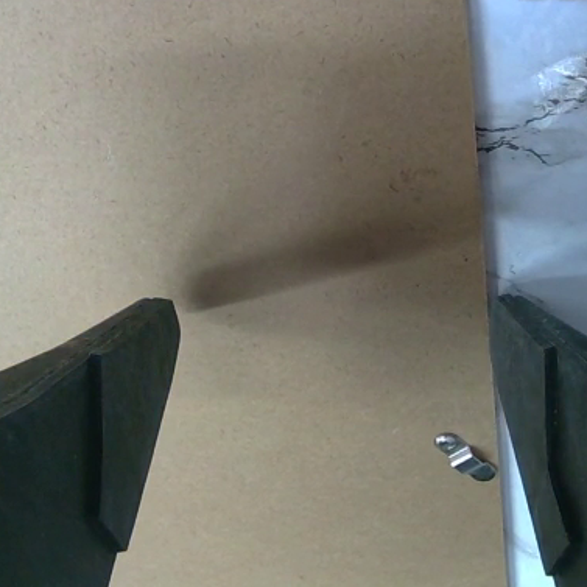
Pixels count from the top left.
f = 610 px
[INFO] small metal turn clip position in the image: <463, 456>
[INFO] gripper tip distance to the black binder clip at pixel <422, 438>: Not in this picture
